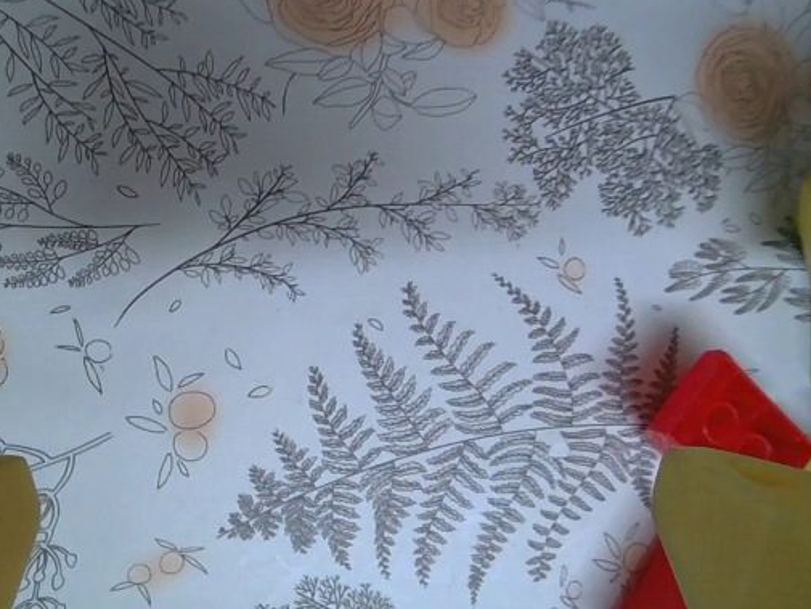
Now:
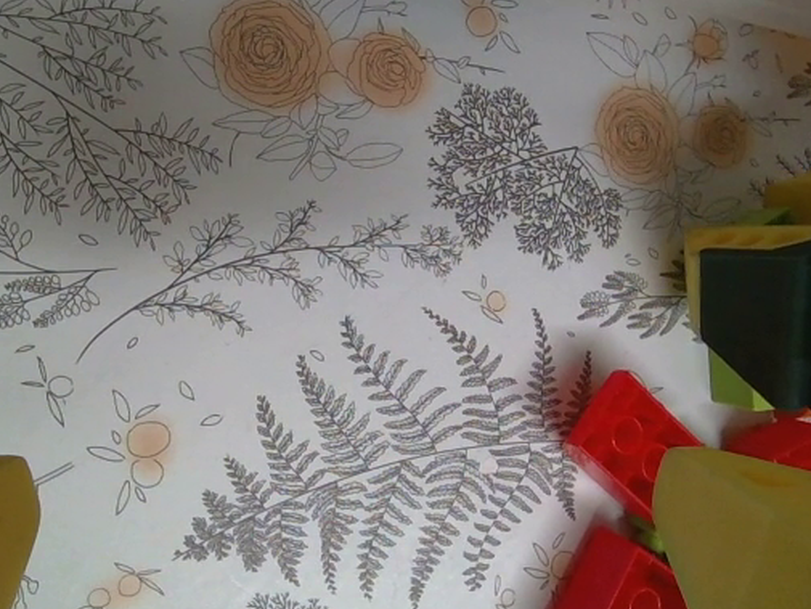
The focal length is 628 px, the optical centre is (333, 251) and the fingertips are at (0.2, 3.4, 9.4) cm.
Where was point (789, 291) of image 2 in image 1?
out of view
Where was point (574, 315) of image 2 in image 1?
[661, 287]
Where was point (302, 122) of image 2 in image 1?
[365, 64]
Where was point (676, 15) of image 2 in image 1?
out of view
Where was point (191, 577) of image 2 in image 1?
[236, 556]
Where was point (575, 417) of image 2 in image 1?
[658, 399]
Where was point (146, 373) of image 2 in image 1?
[190, 339]
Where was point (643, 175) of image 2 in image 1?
[748, 130]
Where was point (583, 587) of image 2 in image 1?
[659, 582]
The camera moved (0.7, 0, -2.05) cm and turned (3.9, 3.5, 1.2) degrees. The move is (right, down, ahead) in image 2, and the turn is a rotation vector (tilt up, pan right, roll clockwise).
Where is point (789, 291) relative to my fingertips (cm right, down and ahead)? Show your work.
In image 1: out of view, so can't triangulate
Depth ≈ 17.9 cm
Right of the camera ≈ 13.2 cm
Down from the camera ≈ 1.2 cm
From the fingertips = (right, down, depth) - fingertips = (13.2, 1.2, 17.9) - (0.2, 3.4, 9.4) = (13.0, -2.2, 8.5) cm
Between the fingers? no
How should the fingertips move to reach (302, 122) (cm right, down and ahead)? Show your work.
In image 1: (365, 64)
Lens distortion: small
Without the rotation = (365, 64) rotated by (-3.9, -3.5, -1.2) degrees = (323, 110)
Shift in x = 323 - 302 = 21 px
Pixels from centre = 323 - 333 = -10 px
Depth = (focal length · move right - pixels from centre · move ahead) / shift = (628 · 0.7 - (-10) · (-2.05)) / 21 = (439.6 - 20.5) / 21 = 419.1 / 21 = 20.0 cm
Right of the camera = (x - centre x) · depth / focal length = (302 - 333) · 20.0 / 628 = -1.0 cm
Down from the camera = (y - centre y) · depth / focal length = (122 - 251) · 20.0 / 628 = -4.1 cm
From the fingertips = (right, down, depth) - fingertips = (-1.0, -4.1, 20.0) - (0.2, 3.4, 9.4) = (-1.2, -7.5, 10.6) cm
Between the fingers? no
